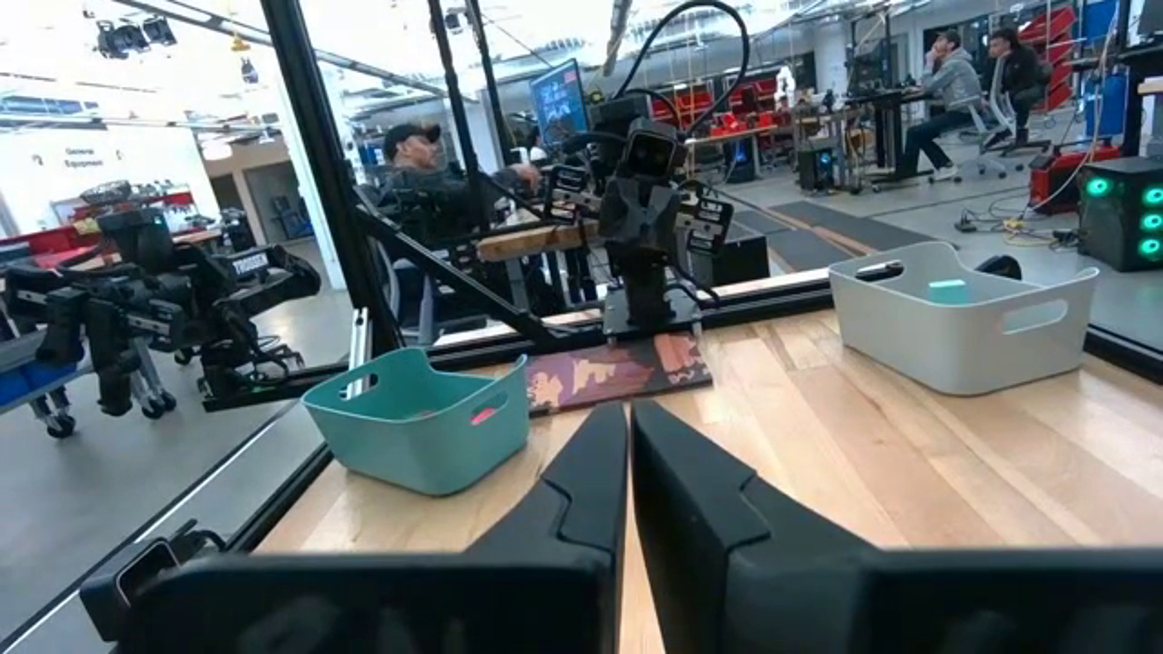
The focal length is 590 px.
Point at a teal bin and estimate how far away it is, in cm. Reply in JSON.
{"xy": [393, 436], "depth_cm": 47.1}
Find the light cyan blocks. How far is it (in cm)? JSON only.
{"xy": [945, 287], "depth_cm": 54.0}
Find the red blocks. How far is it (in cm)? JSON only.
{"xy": [486, 416], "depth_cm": 49.7}
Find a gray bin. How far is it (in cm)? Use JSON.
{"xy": [984, 336], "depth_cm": 45.1}
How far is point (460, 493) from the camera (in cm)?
48.5
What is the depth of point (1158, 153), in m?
3.055
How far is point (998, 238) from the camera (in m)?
3.578
